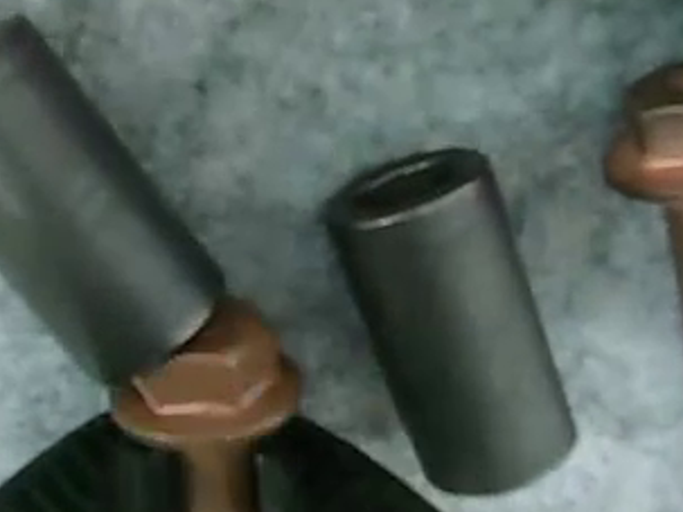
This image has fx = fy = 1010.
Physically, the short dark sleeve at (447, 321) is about 3.7 cm in length.
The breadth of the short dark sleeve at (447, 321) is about 1.8 cm.
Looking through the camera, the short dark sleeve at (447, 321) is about 10.3 cm away.
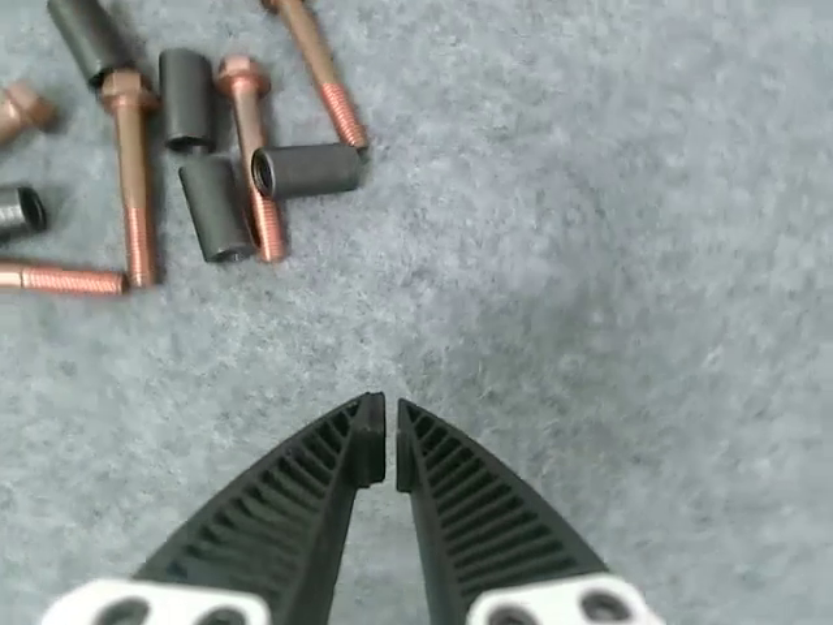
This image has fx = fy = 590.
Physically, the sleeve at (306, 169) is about 3.9 cm in length.
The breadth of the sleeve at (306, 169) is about 1.7 cm.
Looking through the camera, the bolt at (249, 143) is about 21.3 cm away.
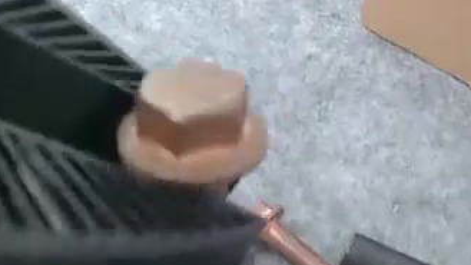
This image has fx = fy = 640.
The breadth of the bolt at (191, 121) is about 1.7 cm.
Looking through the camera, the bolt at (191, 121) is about 7.4 cm away.
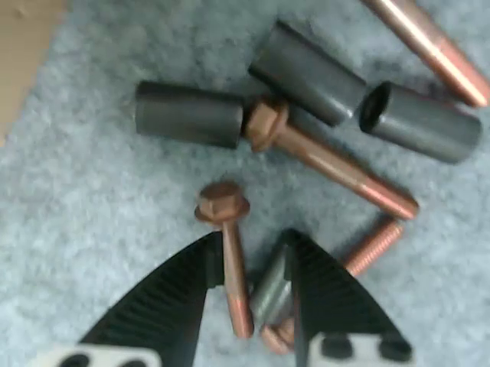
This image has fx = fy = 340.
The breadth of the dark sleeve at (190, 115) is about 1.7 cm.
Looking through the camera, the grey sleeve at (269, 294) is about 13.6 cm away.
